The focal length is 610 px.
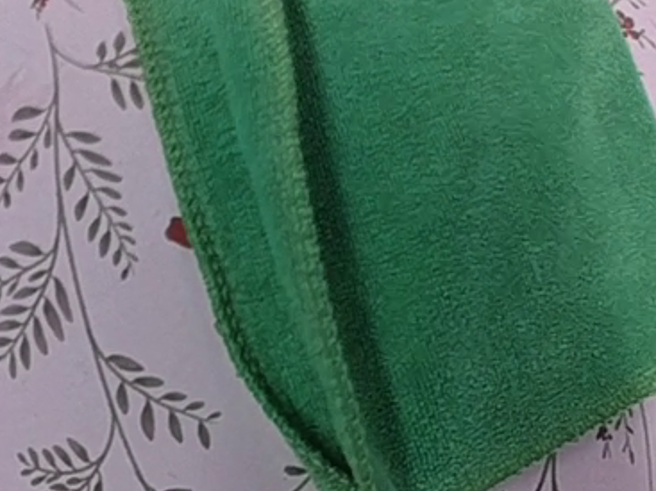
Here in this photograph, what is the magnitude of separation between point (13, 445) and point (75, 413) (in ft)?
0.05

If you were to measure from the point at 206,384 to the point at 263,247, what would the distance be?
32mm

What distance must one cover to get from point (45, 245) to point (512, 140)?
4.61 inches

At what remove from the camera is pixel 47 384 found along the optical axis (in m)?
0.12

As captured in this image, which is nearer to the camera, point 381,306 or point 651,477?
point 381,306

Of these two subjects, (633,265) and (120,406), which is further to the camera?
(633,265)

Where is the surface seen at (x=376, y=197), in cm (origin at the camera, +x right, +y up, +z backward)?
(1.1, 1.1, -14.0)

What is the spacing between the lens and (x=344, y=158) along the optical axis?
0.14 m

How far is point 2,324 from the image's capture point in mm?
116

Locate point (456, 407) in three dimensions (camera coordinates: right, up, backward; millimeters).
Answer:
(29, -37, -133)

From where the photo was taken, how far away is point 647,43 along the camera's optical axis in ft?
0.65

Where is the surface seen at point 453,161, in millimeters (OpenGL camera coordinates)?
(30, 21, -146)

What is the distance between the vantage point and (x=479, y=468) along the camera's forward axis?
5.25 inches

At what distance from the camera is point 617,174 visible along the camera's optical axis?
0.546 feet

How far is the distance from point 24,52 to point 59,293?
5.9 centimetres

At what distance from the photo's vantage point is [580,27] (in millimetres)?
169

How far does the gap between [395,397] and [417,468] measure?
0.02 metres

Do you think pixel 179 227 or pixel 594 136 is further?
pixel 594 136

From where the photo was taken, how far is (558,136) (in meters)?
0.16

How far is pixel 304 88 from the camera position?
0.459 feet

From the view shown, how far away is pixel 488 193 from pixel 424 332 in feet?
0.13
